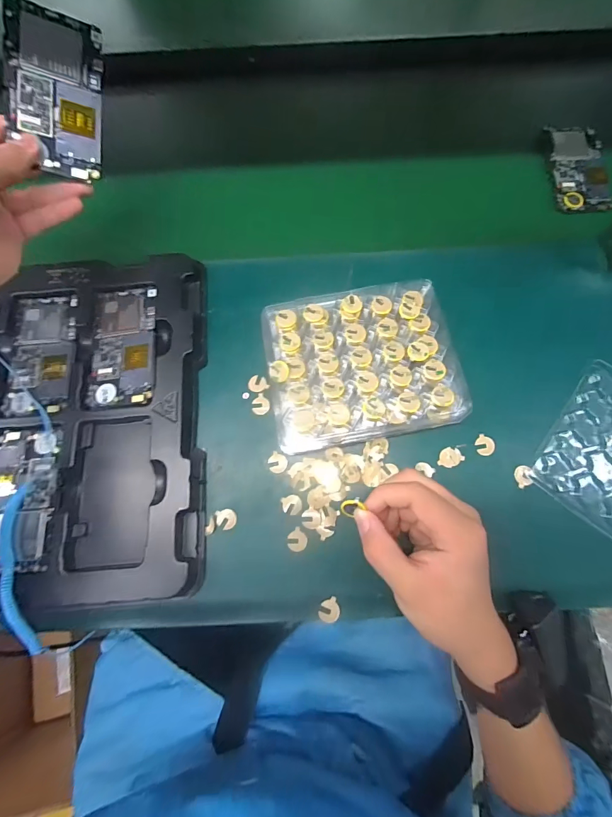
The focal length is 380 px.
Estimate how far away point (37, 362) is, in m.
0.38
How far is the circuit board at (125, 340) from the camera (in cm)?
37.9
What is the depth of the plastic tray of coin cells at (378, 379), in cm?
36.8
